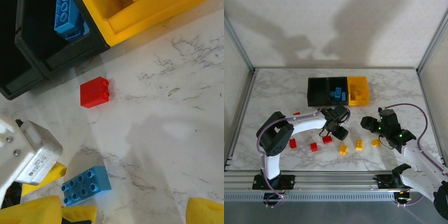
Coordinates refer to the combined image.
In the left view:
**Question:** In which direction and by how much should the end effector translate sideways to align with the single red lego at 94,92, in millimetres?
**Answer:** 40 mm left

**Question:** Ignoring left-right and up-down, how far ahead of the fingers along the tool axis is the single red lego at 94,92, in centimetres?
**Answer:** approx. 19.7 cm

